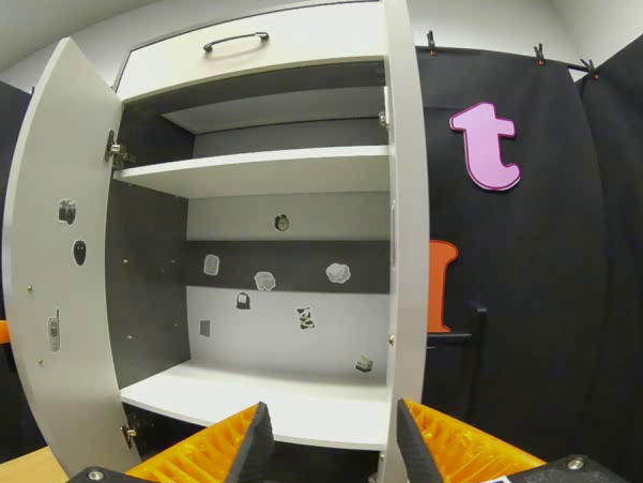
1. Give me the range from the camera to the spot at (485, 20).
Approximately 119.0 centimetres.
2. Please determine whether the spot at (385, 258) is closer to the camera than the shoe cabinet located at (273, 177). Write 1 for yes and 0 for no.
0
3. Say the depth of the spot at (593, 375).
68.2 centimetres from the camera.
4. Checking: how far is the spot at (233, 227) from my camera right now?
It's 80.7 centimetres away.
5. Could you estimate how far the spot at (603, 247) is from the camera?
The camera is 71.3 centimetres from the spot at (603, 247).
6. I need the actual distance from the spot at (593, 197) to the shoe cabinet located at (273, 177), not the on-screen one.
Around 86.5 centimetres, point to point.
